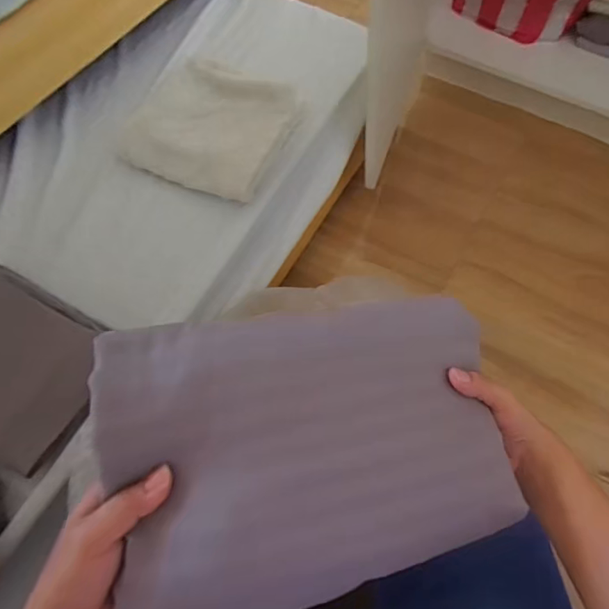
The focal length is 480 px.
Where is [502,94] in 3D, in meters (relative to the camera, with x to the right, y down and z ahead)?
(0.481, -0.508, 1.086)

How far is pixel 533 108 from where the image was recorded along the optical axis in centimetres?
106.7

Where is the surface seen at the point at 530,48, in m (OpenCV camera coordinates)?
(0.529, -0.599, 1.033)

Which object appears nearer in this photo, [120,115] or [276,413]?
[276,413]

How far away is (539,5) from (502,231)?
0.506 metres

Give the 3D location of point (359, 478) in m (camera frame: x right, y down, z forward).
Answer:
(0.041, 0.122, 0.342)

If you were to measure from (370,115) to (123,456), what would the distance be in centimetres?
62.7

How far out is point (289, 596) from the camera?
326 millimetres

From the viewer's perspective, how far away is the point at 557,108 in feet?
3.426

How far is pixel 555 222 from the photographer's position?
3.094 feet

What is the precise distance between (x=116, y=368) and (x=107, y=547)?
10.5 cm

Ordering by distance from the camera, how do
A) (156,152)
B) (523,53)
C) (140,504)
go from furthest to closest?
(523,53)
(156,152)
(140,504)

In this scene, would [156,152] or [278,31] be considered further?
[278,31]

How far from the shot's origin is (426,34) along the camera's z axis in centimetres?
106.3

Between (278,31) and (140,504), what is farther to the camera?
(278,31)

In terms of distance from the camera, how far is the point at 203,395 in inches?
12.73

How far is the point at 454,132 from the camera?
107.5 centimetres

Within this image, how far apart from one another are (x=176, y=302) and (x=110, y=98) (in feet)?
1.402

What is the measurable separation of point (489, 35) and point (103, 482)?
3.835 ft

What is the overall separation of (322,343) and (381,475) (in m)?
0.104

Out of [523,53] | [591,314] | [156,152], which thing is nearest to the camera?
[156,152]

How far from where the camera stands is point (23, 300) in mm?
658

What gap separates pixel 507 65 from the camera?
42.12 inches
